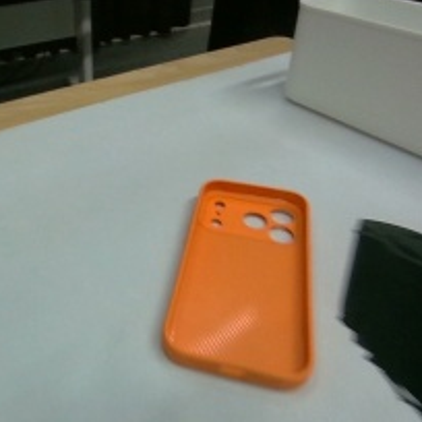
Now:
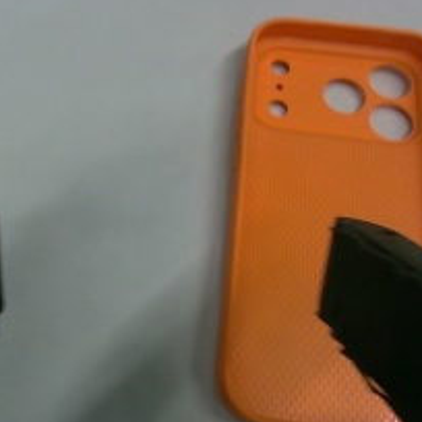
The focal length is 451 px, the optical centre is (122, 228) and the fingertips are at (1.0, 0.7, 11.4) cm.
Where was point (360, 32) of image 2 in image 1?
[264, 190]
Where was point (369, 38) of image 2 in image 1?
[271, 194]
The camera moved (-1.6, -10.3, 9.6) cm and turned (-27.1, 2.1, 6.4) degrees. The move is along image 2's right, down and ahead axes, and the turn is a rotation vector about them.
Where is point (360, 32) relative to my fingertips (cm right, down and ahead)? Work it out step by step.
Same point in image 1: (264, 190)
Lens distortion: small
Corrected for the turn = (264, 190) rotated by (27.1, -2.1, -6.4) degrees = (250, -70)
Parallax in x = 250 - 360 = -110 px
Pixels from centre = 250 - 122 = 128 px
Depth = (focal length * move right - pixels from centre * move ahead) / parallax = (451 * (-1.6) - 128 * 9.6) / (-110) = (-721.6 - 1228.8) / (-110) = -1950.4 / (-110) = 17.7 cm
Right of the camera ~ 9.5 cm
Down from the camera ~ -7.8 cm
From the fingertips = (right, down, depth) - fingertips = (9.5, -7.8, 17.7) - (1.0, 0.7, 11.4) = (8.5, -8.5, 6.3) cm
Is that point where the fingertips would close? no
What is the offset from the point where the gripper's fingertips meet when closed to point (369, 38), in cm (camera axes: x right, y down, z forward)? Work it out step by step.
Same point in image 1: (271, 194)
Lens distortion: small
Corrected for the turn = (271, 194) rotated by (27.1, -2.1, -6.4) degrees = (258, -65)
Parallax in x = 258 - 369 = -111 px
Pixels from centre = 258 - 122 = 136 px
Depth = (focal length * move right - pixels from centre * move ahead) / parallax = (451 * (-1.6) - 136 * 9.6) / (-111) = (-721.6 - 1305.6) / (-111) = -2027.2 / (-111) = 18.3 cm
Right of the camera = (x - centre x) * depth / focal length = (369 - 122) * 18.3 / 451 = 10.0 cm
Down from the camera = (y - centre y) * depth / focal length = (38 - 228) * 18.3 / 451 = -7.7 cm
From the fingertips = (right, down, depth) - fingertips = (10.0, -7.7, 18.3) - (1.0, 0.7, 11.4) = (9.0, -8.4, 6.9) cm
Is that point where the fingertips would close? no
